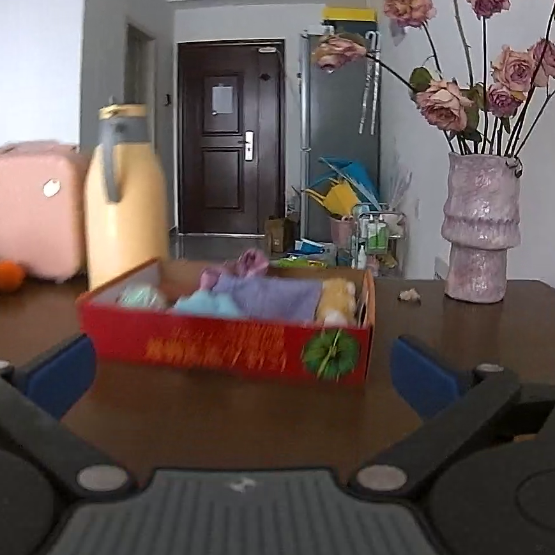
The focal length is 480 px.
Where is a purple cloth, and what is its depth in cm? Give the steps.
Pixel: (262, 297)
Edge pixels: (230, 295), (318, 302)
Size in pixels = √((318 − 230)² + (302 − 295)²) = 88 px
Real size ≈ 11.1 cm
Depth = focal length × real size / size in pixels = 480 × 11.1 / 88 = 60.5 cm
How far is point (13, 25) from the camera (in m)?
2.883
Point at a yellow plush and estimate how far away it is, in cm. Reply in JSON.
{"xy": [337, 308], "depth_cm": 57.7}
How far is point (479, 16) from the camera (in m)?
0.538
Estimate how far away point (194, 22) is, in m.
4.854
